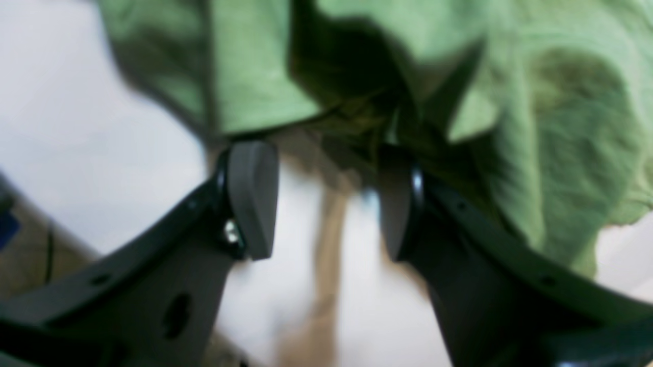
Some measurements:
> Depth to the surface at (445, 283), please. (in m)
0.079 m.
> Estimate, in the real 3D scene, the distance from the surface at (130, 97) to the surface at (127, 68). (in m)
0.010 m.
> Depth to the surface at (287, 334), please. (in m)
0.171 m.
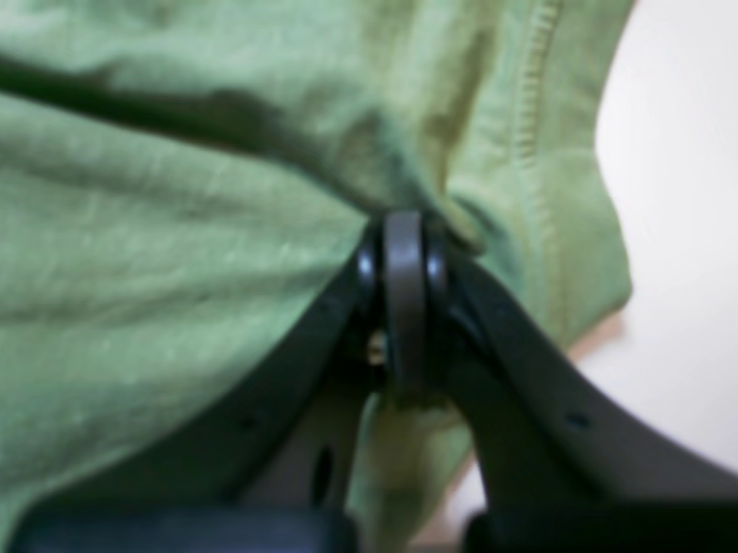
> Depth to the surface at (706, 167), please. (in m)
0.105 m.
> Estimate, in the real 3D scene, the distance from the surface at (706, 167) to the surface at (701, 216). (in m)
0.014 m.
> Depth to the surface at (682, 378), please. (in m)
0.108 m.
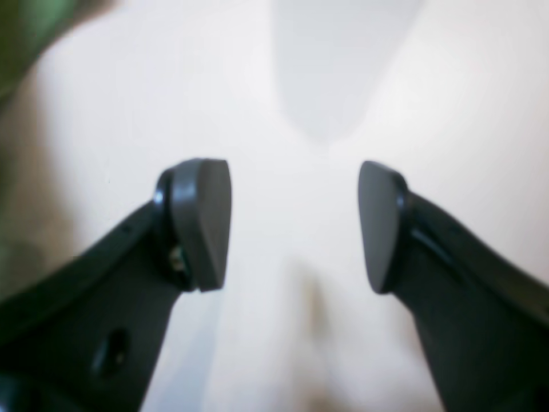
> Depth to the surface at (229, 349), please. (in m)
0.187 m.
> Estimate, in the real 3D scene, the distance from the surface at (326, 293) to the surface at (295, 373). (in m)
0.055 m.
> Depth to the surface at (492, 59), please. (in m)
0.265 m.
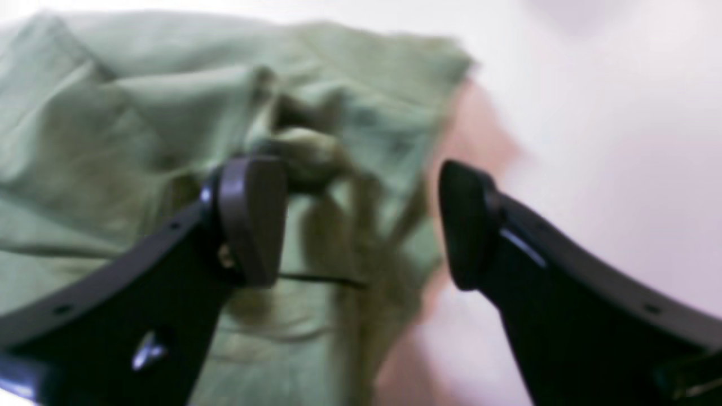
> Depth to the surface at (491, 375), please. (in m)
0.152 m.
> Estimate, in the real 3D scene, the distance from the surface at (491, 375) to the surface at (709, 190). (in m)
0.144 m.
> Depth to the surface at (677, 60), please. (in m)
0.152 m.
